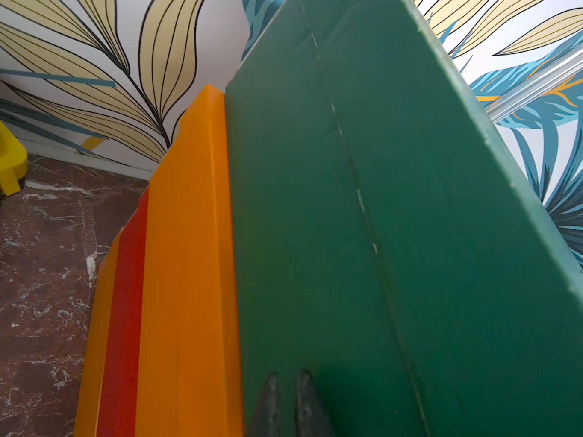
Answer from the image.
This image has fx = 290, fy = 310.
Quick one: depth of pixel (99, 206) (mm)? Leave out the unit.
463

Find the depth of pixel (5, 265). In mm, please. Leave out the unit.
355

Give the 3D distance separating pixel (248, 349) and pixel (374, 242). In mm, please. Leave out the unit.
72

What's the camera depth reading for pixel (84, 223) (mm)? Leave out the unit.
438

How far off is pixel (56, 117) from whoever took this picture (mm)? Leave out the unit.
430

